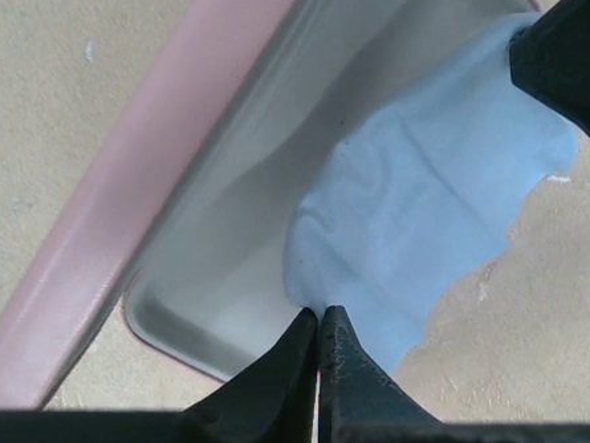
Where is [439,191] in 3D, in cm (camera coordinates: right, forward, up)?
(4.7, 16.3, 1.0)

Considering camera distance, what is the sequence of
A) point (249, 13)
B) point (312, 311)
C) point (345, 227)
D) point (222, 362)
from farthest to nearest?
point (222, 362) > point (345, 227) > point (312, 311) > point (249, 13)

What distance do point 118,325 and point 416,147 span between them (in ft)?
0.394

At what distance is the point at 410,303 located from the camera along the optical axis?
0.571 feet

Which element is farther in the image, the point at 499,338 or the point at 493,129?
the point at 499,338

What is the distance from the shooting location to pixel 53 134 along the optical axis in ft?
0.565

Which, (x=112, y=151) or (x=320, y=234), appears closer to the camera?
(x=112, y=151)

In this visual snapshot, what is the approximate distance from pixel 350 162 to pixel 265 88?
0.039m

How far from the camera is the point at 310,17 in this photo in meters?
0.168

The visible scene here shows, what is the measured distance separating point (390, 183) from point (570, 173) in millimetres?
79

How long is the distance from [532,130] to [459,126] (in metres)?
0.024

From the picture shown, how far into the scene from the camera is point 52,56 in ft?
0.547

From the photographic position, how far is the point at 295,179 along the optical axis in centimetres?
17.9

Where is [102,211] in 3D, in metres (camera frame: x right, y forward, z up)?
(-0.034, 0.095, 0.002)

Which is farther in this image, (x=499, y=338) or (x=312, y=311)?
(x=499, y=338)

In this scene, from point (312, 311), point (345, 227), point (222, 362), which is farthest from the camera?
point (222, 362)

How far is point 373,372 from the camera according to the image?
93mm

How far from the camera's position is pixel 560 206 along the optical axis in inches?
7.41

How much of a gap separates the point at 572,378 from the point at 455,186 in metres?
0.112

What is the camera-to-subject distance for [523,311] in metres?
0.197

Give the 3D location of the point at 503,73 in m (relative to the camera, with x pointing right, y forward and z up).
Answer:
(0.061, 0.145, 0.043)

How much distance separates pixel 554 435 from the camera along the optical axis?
31mm

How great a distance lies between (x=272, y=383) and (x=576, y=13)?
4.01 inches
